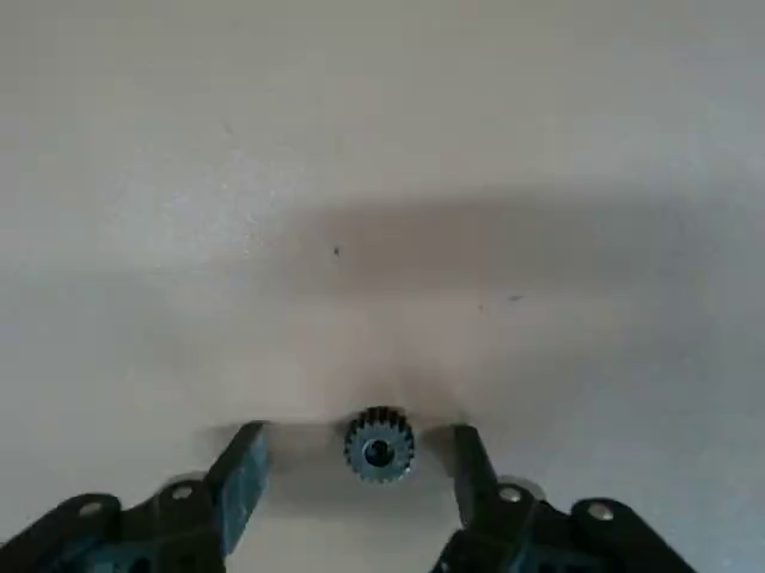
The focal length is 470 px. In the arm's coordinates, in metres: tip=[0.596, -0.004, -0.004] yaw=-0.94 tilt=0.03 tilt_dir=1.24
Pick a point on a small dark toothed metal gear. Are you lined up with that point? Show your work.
Small dark toothed metal gear: pixel (379, 445)
Spot straight below the gripper: (360, 443)
Gap right in the image ≈ 0.007 m
Gap up in the image ≈ 0.003 m
Image right, in the arm's axes = (cos(yaw), sin(yaw)) = (cos(-0.94), sin(-0.94)) = (0.590, -0.808)
Image up, in the arm's axes = (-sin(yaw), cos(yaw)) = (0.808, 0.590)
Move = gap right × image right + gap up × image up = 0.007 × (0.590, -0.808) + 0.003 × (0.808, 0.590) = (0.007, -0.004) m
New position = tip + move = (0.596, -0.004) + (0.007, -0.004) = (0.603, -0.008) m
Length of the move = √(0.007² + (-0.004)²) = 0.008 m
Lined up (within 0.02 m)? 0.008 < 0.02, so yes
